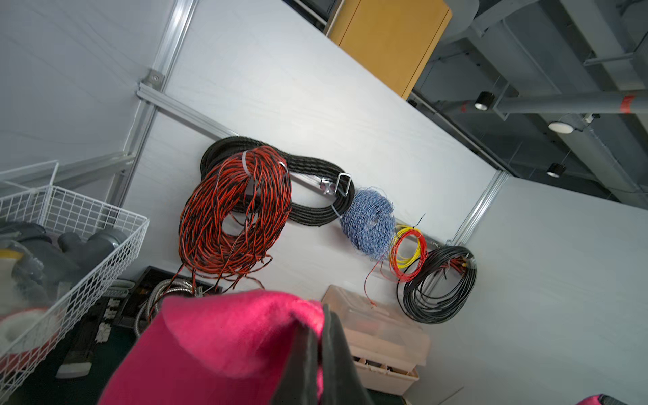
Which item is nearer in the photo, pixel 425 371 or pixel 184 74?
pixel 184 74

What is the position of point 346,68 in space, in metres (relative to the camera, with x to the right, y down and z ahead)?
(0.075, -0.355, 0.665)

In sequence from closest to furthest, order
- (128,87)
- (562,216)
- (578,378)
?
(128,87) → (578,378) → (562,216)

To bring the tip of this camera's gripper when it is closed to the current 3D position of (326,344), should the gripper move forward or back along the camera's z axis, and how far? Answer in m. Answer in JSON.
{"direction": "back", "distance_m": 0.021}

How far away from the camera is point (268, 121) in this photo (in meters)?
0.66

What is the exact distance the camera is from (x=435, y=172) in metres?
0.82

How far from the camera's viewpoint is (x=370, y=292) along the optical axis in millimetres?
957

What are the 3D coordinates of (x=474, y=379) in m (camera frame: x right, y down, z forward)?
(0.520, 0.576, 0.766)

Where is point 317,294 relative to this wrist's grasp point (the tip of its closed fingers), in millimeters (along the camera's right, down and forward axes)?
(-16, 317, 821)

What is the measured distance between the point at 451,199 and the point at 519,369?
0.52 meters

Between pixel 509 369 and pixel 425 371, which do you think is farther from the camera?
pixel 425 371

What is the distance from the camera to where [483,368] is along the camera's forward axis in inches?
29.78

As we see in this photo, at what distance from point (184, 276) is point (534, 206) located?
1200 mm

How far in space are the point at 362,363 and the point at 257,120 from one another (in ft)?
2.75

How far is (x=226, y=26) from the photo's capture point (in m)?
0.57

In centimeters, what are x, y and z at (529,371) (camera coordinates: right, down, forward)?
(61.1, 47.6, 66.1)

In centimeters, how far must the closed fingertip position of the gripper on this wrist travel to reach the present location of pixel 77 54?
52.6

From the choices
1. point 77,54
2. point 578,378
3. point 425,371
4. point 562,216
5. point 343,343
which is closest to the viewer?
point 343,343

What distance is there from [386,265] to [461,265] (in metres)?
0.27

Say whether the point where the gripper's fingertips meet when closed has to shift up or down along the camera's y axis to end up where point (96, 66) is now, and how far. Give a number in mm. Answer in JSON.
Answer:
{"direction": "up", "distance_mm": 266}

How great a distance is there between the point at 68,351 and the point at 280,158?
627 mm

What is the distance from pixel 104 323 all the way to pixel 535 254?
4.193ft

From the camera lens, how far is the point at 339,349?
7.2cm

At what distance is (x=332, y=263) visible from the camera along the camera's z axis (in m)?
0.89

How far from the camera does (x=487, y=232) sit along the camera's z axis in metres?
0.88

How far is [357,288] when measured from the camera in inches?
37.11

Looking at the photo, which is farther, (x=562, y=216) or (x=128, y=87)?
(x=562, y=216)
